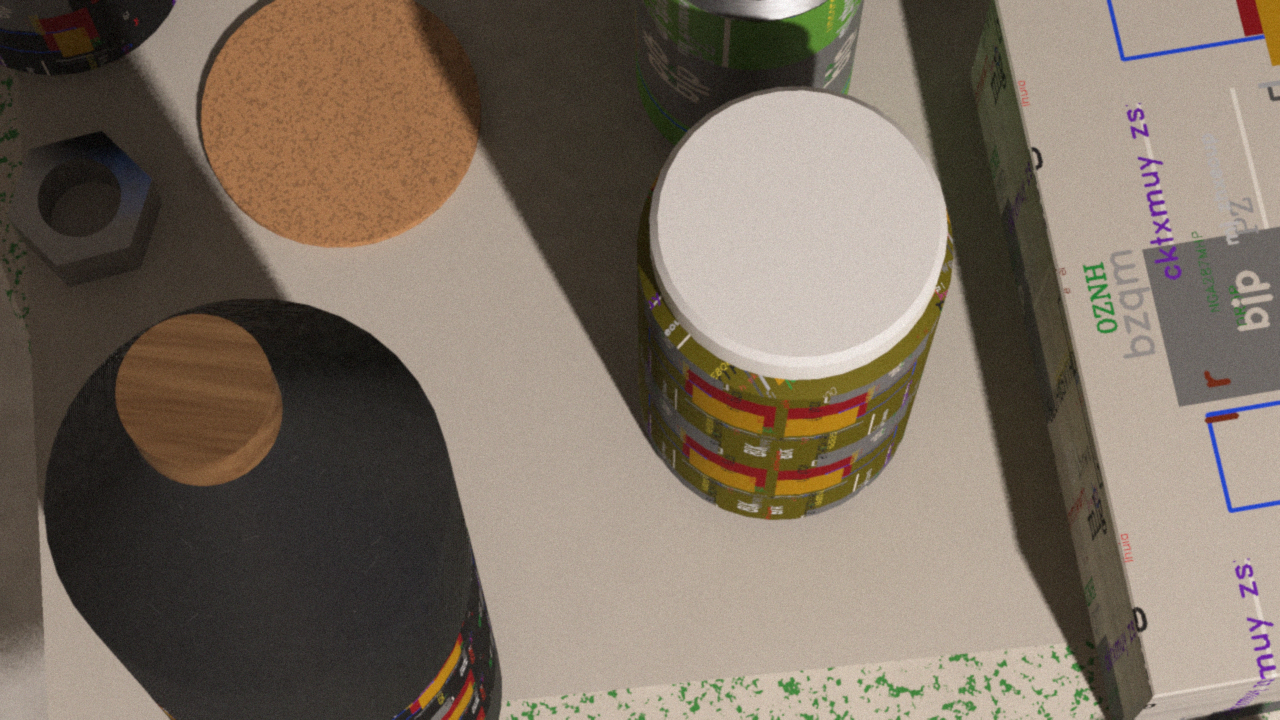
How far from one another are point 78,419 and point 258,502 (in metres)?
0.064

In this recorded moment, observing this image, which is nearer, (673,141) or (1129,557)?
(1129,557)

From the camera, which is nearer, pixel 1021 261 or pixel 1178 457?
pixel 1178 457

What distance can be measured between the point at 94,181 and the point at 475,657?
0.778 ft

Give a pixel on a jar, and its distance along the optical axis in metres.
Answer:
(788, 299), 0.738 metres

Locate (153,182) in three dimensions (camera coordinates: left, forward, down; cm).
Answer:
(14.6, 89.1, -5.3)

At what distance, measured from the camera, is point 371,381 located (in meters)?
0.628

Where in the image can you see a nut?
(67,173)

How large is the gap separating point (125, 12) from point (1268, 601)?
37.7 cm

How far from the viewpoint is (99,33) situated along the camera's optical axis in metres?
0.893

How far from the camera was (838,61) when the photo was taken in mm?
854

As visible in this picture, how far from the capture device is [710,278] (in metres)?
0.739

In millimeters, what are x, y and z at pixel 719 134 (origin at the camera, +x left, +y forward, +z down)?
(-20, 750, -57)

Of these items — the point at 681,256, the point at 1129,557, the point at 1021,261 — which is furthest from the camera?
the point at 1021,261

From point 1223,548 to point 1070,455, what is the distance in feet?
0.210

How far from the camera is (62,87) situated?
0.919 m

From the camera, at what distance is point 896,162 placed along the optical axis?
748mm

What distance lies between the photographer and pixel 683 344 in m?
0.754

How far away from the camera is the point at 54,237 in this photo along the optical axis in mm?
882
